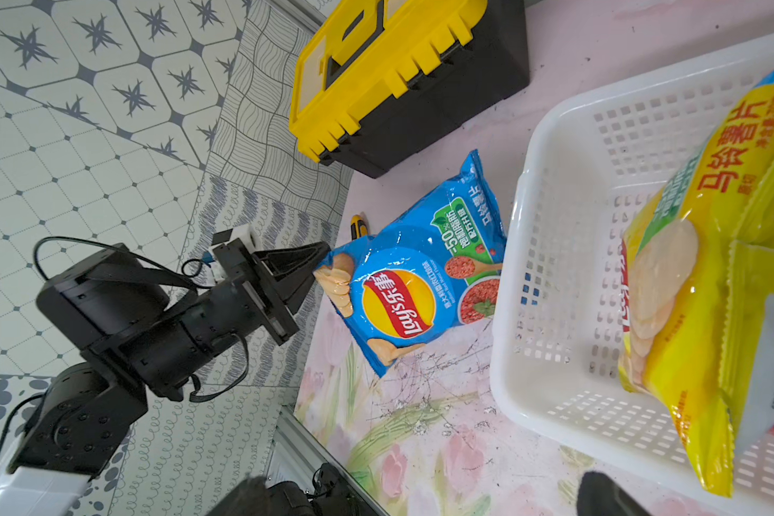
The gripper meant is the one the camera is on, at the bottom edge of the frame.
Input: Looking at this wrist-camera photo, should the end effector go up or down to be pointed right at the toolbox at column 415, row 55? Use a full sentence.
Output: Per the wrist feed, pointing the jaws at the toolbox at column 415, row 55 needs a move up.
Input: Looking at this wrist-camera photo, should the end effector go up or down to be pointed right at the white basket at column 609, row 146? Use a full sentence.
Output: Per the wrist feed, pointing the jaws at the white basket at column 609, row 146 needs a move up.
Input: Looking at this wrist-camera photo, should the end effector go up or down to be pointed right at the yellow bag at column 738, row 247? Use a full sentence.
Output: Per the wrist feed, pointing the jaws at the yellow bag at column 738, row 247 needs a move up.
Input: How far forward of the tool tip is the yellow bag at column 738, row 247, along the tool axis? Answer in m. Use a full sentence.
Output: For the fingertips to be even with the yellow bag at column 738, row 247, the arm must advance 0.075 metres.
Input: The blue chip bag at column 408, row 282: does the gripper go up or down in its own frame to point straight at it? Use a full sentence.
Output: In the gripper's frame, the vertical direction toward the blue chip bag at column 408, row 282 is down.
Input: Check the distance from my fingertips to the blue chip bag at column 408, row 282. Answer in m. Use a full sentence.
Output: The blue chip bag at column 408, row 282 sits 0.280 metres from the gripper's fingertips.
